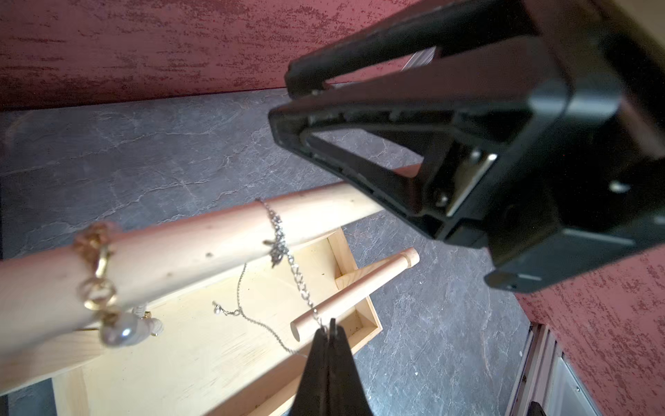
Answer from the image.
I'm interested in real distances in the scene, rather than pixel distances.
Prompt: I'm wondering how far the point at (60, 210) is from the point at (287, 333). Round it. Use a full sentence.
Response: The real-world distance between the point at (287, 333) and the point at (60, 210) is approximately 0.27 m.

Prompt: What depth would a depth sensor at the camera report for the point at (53, 42)? Round it. Use a full sentence.
Response: The point at (53, 42) appears at a camera distance of 0.23 m.

Prompt: If I'm looking through this camera, how far away is the point at (380, 117)? Round it. Use a full sentence.
Response: The distance between the camera and the point at (380, 117) comes out to 0.07 m.

Prompt: What's the camera's distance to the point at (584, 300)? Round it. Use a full sentence.
Response: The z-distance from the camera to the point at (584, 300) is 0.54 m.

Prompt: Work out how far the point at (136, 28) is from the point at (53, 42). Round it. Use a full sentence.
Response: The real-world distance between the point at (136, 28) and the point at (53, 42) is approximately 0.07 m.

Prompt: Does the point at (412, 88) or the point at (287, 333) sit farther from the camera? Use a full sentence.
Response: Of the point at (412, 88) and the point at (287, 333), the one farther from the camera is the point at (287, 333).

Prompt: Distance of the point at (60, 210) from camera < 0.1 m? Answer yes or no.
Response: no

Prompt: Guess how far the point at (136, 28) is from the lens. Round it. Use a full sentence.
Response: In camera coordinates, the point at (136, 28) has a depth of 0.26 m.

